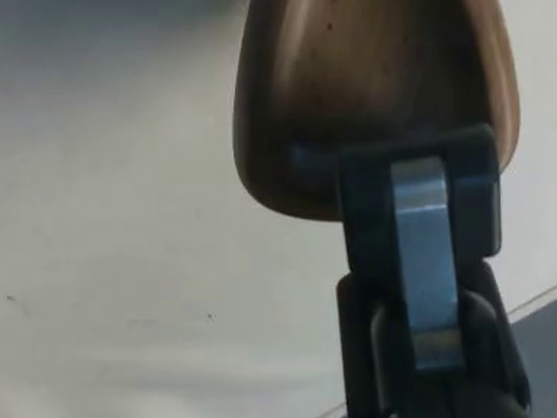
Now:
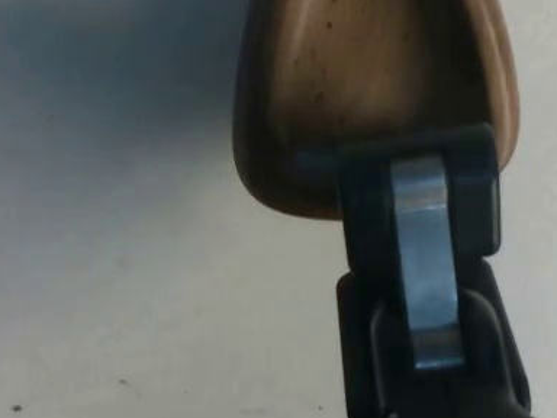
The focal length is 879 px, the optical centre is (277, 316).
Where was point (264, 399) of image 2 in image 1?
[153, 309]
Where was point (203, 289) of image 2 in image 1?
[91, 209]
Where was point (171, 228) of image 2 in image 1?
[58, 151]
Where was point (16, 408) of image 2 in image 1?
out of view
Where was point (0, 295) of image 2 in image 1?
out of view
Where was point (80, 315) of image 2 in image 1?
out of view
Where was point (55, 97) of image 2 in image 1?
out of view
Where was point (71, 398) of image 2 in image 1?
out of view
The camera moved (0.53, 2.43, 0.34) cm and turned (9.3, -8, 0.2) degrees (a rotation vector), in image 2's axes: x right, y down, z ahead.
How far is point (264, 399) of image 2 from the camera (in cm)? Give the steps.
Match in image 1: (153, 309)
Lens distortion: small
With the camera's turn undone = (153, 309) rotated by (-9.3, 8, -0.2) degrees = (276, 453)
Parallax in y = 453 - 399 = 54 px
Pixels from centre = 453 - 316 = 137 px
Depth = (focal length · move down - pixels from centre · move ahead) / parallax = (879 · 2.43 - 137 · 0.34) / 54 = (2135.97 - 46.58) / 54 = 2089.39 / 54 = 38.7 cm
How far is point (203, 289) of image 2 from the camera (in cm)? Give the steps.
Match in image 1: (91, 209)
Lens distortion: small
With the camera's turn undone = (91, 209) rotated by (-9.3, 8, -0.2) degrees = (217, 354)
Parallax in y = 354 - 289 = 65 px
Pixels from centre = 354 - 316 = 38 px
Depth = (focal length · move down - pixels from centre · move ahead) / parallax = (879 · 2.43 - 38 · 0.34) / 65 = (2135.97 - 12.92) / 65 = 2123.05 / 65 = 32.7 cm
